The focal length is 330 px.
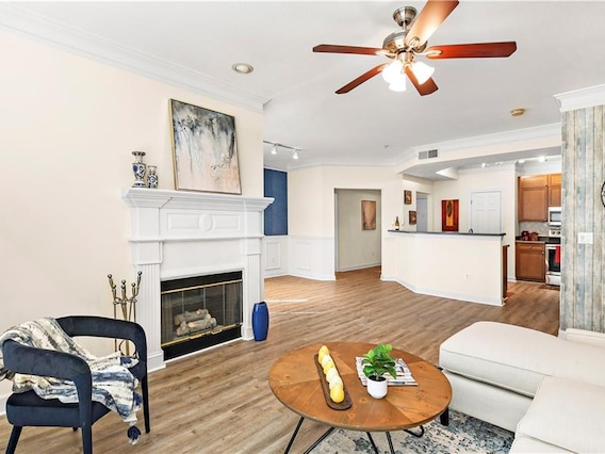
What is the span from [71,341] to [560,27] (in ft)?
12.7

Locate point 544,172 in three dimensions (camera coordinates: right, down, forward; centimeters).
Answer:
(531, -120, 706)

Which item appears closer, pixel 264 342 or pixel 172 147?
pixel 172 147

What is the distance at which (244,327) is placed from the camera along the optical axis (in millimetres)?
3745

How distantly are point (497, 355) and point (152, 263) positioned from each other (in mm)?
2774

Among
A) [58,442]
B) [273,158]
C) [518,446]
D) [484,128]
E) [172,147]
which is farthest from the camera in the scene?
[273,158]

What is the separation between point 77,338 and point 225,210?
165cm

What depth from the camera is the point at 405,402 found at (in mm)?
1601

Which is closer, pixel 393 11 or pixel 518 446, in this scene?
pixel 518 446

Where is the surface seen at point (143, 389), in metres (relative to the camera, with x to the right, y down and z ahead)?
(-0.97, 0.99, 2.06)

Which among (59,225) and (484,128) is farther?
(484,128)

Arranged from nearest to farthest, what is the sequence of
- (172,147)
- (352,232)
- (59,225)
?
1. (59,225)
2. (172,147)
3. (352,232)

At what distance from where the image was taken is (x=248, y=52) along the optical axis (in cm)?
276

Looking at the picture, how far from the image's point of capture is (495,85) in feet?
10.8

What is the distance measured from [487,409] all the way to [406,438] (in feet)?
1.80

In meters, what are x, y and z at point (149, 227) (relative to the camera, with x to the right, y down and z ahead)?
(-1.33, 0.00, 2.95)

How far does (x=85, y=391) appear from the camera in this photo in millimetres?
1570

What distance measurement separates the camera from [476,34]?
7.94 ft

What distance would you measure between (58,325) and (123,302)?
690 mm

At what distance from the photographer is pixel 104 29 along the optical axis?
248cm

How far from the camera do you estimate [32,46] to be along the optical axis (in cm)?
242

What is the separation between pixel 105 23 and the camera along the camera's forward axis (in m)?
2.41

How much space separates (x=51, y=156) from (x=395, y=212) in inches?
244
